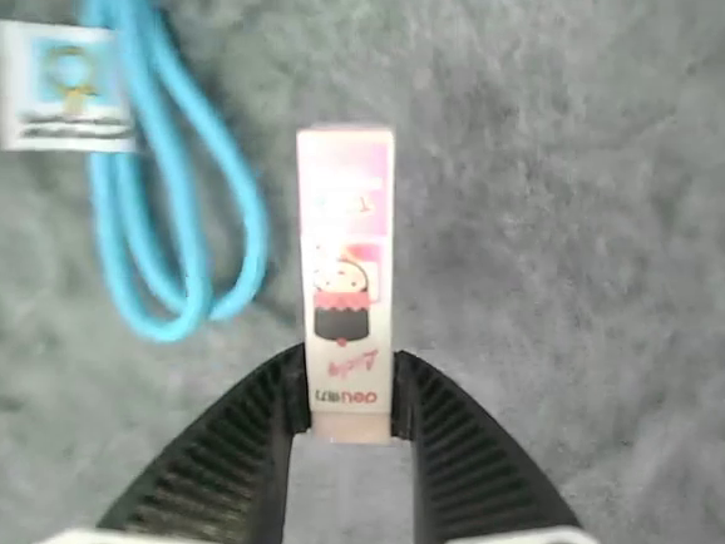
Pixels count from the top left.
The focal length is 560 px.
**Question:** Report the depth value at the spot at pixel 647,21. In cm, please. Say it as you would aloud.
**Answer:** Fifteen centimetres

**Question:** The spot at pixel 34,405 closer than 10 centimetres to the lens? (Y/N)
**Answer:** N

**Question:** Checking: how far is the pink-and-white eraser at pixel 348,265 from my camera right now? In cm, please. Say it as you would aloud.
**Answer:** Eleven centimetres

